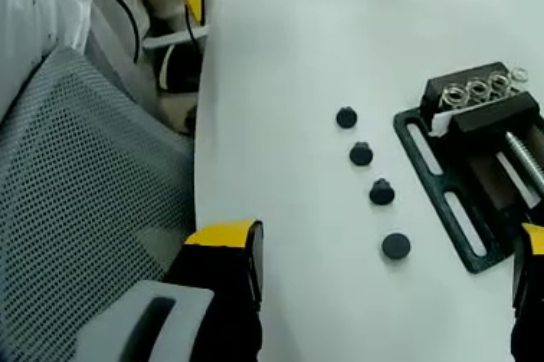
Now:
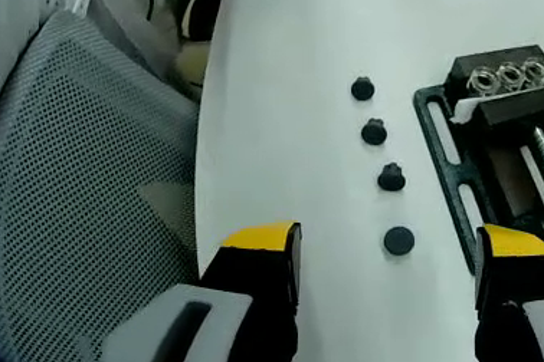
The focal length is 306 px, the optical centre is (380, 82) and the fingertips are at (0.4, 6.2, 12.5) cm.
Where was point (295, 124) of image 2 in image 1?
[287, 153]
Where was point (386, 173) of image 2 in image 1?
[376, 188]
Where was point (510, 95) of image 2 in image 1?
[479, 106]
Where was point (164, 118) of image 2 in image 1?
[161, 155]
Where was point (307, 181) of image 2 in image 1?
[303, 203]
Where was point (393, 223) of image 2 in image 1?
[388, 231]
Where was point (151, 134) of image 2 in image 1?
[150, 169]
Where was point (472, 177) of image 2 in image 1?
[455, 184]
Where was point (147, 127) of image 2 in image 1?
[145, 162]
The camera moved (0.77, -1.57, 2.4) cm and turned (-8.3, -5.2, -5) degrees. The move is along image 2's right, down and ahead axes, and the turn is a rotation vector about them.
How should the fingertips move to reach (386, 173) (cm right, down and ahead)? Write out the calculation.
Same point in image 1: (376, 188)
Lens distortion: small
With the camera's turn undone = (376, 188) rotated by (8.3, 5.2, 5) degrees = (396, 141)
Disparity in y = 141 - 173 = -32 px
Pixels from centre = 141 - 82 = 59 px
Depth = (focal length · move down - pixels from centre · move ahead) / disparity = (306 · (-1.57) - 59 · 2.4) / (-32) = (-480.42 - 141.6) / (-32) = -622.02 / (-32) = 19.4 cm
Right of the camera = (x - centre x) · depth / focal length = (386 - 380) · 19.4 / 306 = 0.4 cm
Down from the camera = (y - centre y) · depth / focal length = (173 - 82) · 19.4 / 306 = 5.8 cm
Offset = (right, down, depth) - fingertips = (0.4, 5.8, 19.4) - (0.4, 6.2, 12.5) = (0.0, -0.4, 6.9) cm
Would the fingertips close on that exact spot? no
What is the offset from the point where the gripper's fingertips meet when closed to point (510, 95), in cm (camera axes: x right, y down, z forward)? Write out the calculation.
Same point in image 1: (479, 106)
Lens distortion: small
With the camera's turn undone = (479, 106) rotated by (8.3, 5.2, 5) degrees = (510, 72)
Disparity in y = 72 - 95 = -23 px
Pixels from centre = 72 - 82 = -10 px
Depth = (focal length · move down - pixels from centre · move ahead) / disparity = (306 · (-1.57) - (-10) · 2.4) / (-23) = (-480.42 - (-24)) / (-23) = -456.42 / (-23) = 19.8 cm
Right of the camera ≈ 9.0 cm
Down from the camera ≈ 0.9 cm
Offset = (right, down, depth) - fingertips = (9.0, 0.9, 19.8) - (0.4, 6.2, 12.5) = (8.6, -5.3, 7.3) cm
Would the fingertips close on that exact spot? no
